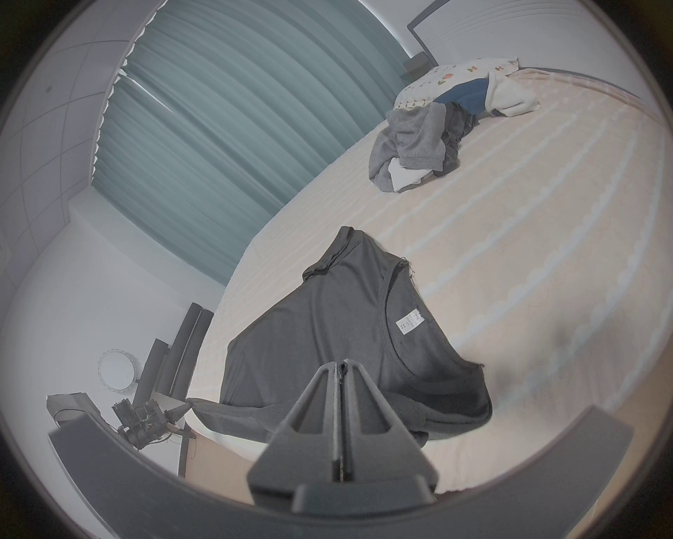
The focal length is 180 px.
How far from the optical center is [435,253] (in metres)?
0.241

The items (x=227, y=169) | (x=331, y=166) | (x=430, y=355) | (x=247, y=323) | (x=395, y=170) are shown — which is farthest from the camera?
(x=227, y=169)

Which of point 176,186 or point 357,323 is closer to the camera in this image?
point 357,323

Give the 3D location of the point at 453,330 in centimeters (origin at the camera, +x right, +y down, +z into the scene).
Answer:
(12.7, 6.6, 17.1)

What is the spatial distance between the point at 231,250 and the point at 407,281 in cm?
231.1

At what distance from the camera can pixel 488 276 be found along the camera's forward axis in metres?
0.171

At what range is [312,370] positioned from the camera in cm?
26.4

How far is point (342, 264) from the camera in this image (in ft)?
1.218

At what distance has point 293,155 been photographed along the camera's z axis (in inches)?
55.04

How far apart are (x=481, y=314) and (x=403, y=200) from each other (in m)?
0.282

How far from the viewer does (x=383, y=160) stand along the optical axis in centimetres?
41.2

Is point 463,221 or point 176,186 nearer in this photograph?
point 463,221

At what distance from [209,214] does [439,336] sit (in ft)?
7.476

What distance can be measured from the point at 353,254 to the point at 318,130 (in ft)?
4.762

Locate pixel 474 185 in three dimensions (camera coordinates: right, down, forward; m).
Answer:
(0.236, -0.143, 0.247)

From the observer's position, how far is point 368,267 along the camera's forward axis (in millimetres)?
308

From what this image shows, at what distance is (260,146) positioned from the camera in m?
1.332

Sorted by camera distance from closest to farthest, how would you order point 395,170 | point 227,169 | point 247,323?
point 395,170, point 247,323, point 227,169

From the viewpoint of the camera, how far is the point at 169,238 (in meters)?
1.841

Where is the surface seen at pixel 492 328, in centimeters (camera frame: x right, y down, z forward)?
(15.5, 5.8, 14.1)

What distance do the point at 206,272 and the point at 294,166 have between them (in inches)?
77.82

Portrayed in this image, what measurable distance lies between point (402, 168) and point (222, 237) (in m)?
2.174

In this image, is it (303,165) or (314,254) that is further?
(303,165)
